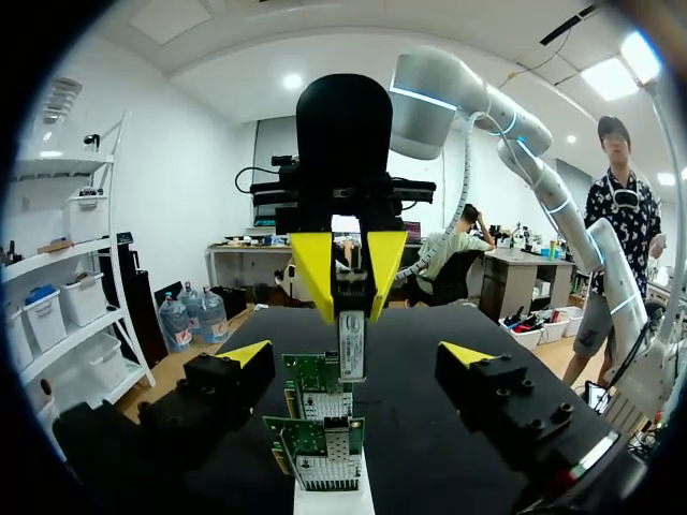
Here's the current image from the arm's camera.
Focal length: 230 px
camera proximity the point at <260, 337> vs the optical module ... The optical module.
